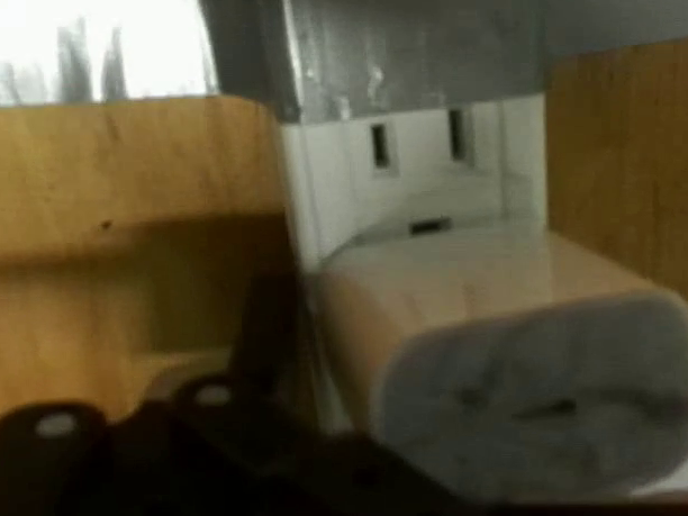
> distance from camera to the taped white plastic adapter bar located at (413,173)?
135 millimetres
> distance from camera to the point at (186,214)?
159 millimetres
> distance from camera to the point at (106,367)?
167 millimetres
